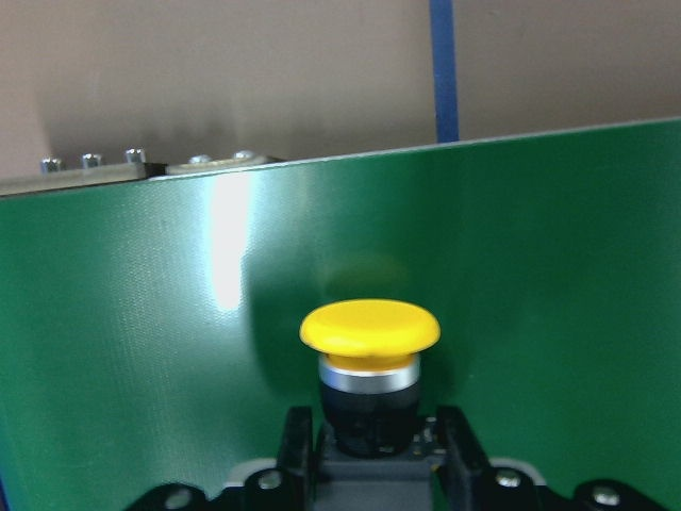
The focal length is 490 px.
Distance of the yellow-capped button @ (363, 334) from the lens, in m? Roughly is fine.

0.14

